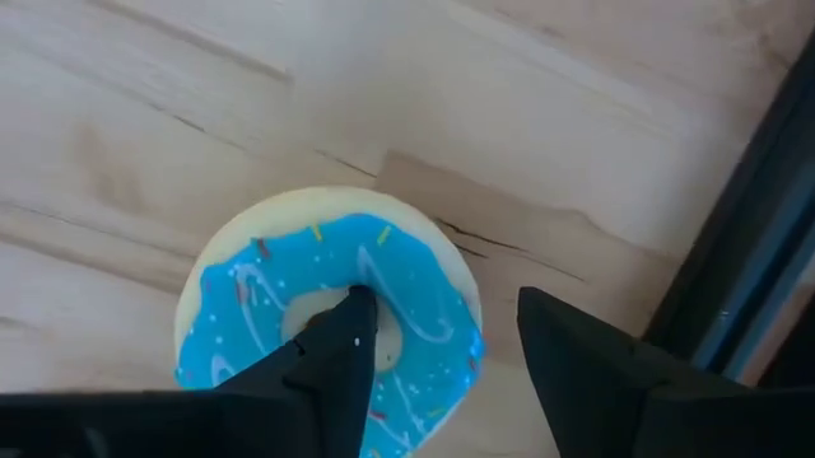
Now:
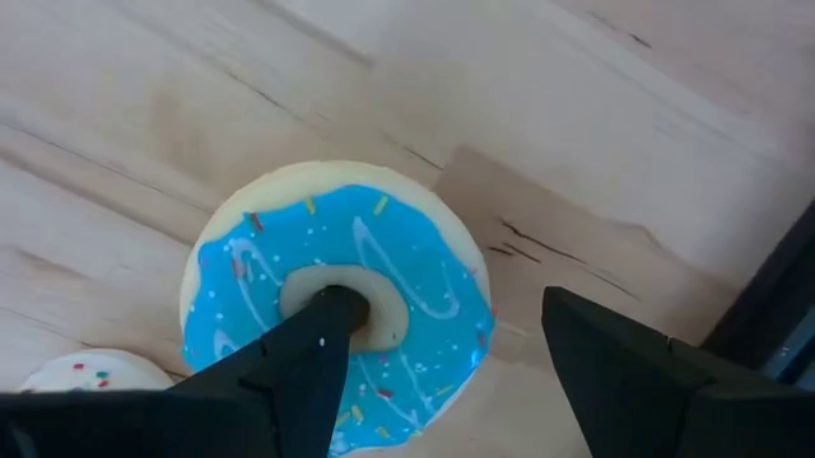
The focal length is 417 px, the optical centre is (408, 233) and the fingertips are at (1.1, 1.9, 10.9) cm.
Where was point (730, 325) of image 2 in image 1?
[676, 295]
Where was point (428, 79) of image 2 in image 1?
[351, 89]
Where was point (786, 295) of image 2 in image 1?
[722, 260]
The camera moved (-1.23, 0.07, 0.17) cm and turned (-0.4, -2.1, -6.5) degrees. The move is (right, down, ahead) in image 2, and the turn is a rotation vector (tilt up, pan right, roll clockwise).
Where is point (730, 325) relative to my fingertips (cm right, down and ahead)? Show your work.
Same point in image 1: (676, 295)
Lens distortion: small
Without the rotation = (676, 295) rotated by (0.4, 2.1, 6.5) degrees = (689, 325)
Shift in x = 689 - 730 = -41 px
Pixels from centre = 689 - 408 = 281 px
Depth = (focal length * move right - pixels from centre * move ahead) / shift = (417 * (-1.23) - 281 * 0.17) / (-41) = (-512.91 - 47.77) / (-41) = -560.68 / (-41) = 13.7 cm
Right of the camera = (x - centre x) * depth / focal length = (730 - 408) * 13.7 / 417 = 10.6 cm
Down from the camera = (y - centre y) * depth / focal length = (325 - 233) * 13.7 / 417 = 3.0 cm
From the fingertips = (right, down, depth) - fingertips = (10.6, 3.0, 13.7) - (1.1, 1.9, 10.9) = (9.5, 1.1, 2.8) cm
If I closed now, would that point be between the fingertips? no
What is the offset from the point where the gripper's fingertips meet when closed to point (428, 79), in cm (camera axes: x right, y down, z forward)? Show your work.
Same point in image 1: (351, 89)
Lens distortion: small
Without the rotation = (351, 89) rotated by (0.4, 2.1, 6.5) degrees = (383, 82)
Shift in x = 383 - 428 = -45 px
Pixels from centre = 383 - 408 = -25 px
Depth = (focal length * move right - pixels from centre * move ahead) / shift = (417 * (-1.23) - (-25) * 0.17) / (-45) = (-512.91 - (-4.25)) / (-45) = -508.66 / (-45) = 11.3 cm
Right of the camera = (x - centre x) * depth / focal length = (428 - 408) * 11.3 / 417 = 0.5 cm
Down from the camera = (y - centre y) * depth / focal length = (79 - 233) * 11.3 / 417 = -4.2 cm
From the fingertips = (right, down, depth) - fingertips = (0.5, -4.2, 11.3) - (1.1, 1.9, 10.9) = (-0.6, -6.1, 0.4) cm
If I closed now, would that point be between the fingertips? no
